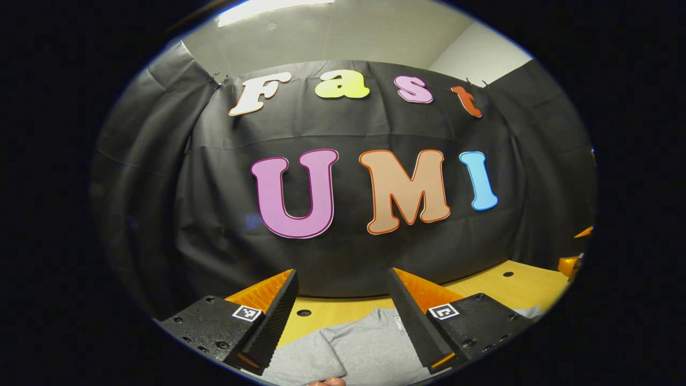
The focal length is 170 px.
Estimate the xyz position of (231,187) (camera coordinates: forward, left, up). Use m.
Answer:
(0.543, 0.412, 0.031)

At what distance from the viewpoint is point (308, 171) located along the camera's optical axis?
1.845 ft

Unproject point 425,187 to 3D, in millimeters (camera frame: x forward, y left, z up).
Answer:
(562, -295, 30)

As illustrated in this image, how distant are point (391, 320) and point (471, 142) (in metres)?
0.865

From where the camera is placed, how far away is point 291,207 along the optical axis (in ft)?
1.825

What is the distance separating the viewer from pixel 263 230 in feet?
1.784

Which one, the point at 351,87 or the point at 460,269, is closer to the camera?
the point at 460,269

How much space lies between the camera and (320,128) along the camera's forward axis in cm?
58.7

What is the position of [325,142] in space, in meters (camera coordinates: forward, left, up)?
(0.578, 0.060, 0.208)

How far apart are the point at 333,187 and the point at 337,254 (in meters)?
0.260

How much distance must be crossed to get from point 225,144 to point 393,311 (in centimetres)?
91.4

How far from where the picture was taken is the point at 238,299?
3.02 inches

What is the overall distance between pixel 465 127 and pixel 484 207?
448 mm

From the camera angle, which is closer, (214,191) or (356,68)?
(214,191)

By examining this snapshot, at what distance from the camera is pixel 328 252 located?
1.800 ft

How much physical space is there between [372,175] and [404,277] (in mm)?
469

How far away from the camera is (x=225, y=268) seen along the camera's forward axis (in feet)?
1.648

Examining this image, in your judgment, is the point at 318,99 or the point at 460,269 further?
the point at 318,99

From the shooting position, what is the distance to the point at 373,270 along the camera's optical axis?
21.57 inches

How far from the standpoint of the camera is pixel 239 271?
0.521 metres

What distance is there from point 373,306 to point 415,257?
250 millimetres
